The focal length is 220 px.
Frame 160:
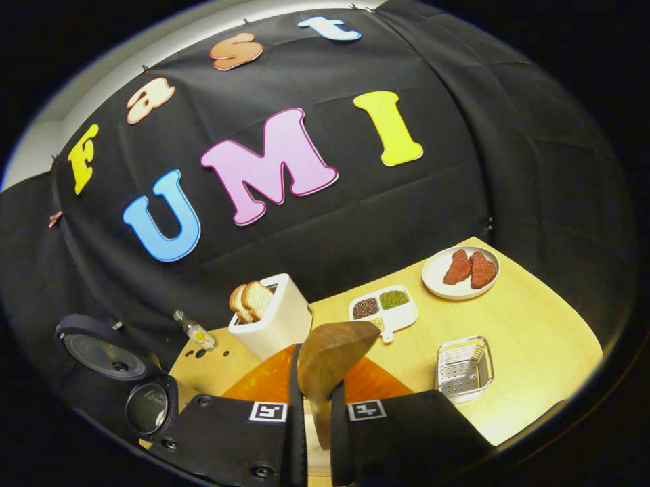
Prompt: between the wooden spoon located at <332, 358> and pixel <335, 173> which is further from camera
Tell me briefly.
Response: Pixel <335, 173> is more distant.

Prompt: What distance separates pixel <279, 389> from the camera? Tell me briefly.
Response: Maybe 78mm.

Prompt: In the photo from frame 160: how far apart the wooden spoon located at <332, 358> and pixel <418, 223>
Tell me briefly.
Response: approx 728mm

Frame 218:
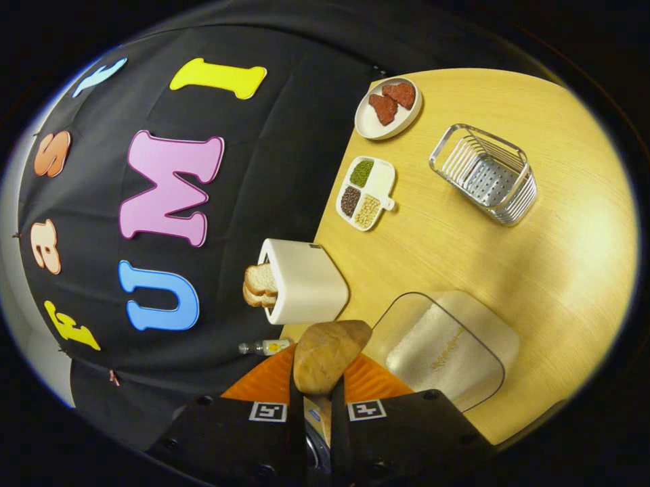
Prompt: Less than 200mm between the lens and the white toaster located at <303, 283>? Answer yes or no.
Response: No

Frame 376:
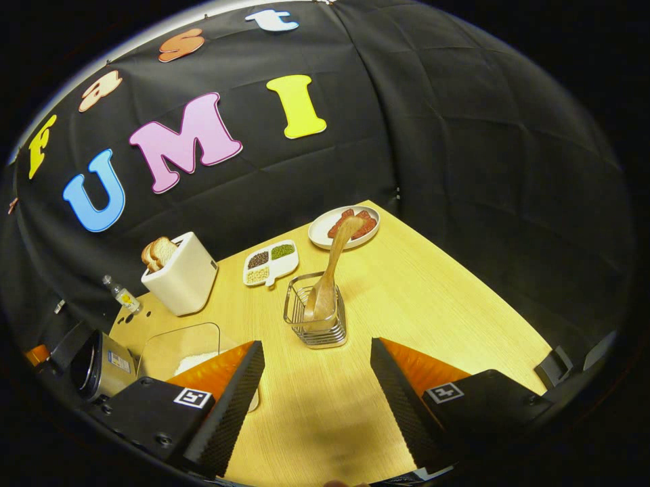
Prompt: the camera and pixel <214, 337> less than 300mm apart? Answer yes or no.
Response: No

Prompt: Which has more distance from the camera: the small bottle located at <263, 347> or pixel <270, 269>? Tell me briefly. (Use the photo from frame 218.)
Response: The farther one is the small bottle located at <263, 347>.

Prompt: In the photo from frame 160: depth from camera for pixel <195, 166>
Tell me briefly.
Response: I'd say 563mm.

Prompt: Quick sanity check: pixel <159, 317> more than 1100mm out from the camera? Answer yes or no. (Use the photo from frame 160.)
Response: No

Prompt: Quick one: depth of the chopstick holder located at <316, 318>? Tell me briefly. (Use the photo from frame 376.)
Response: Depth: 291mm.

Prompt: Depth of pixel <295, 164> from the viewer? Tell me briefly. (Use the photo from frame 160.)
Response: I'd say 605mm.

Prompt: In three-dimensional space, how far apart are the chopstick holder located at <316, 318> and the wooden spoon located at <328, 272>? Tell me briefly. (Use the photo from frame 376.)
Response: Best guess: 77mm.

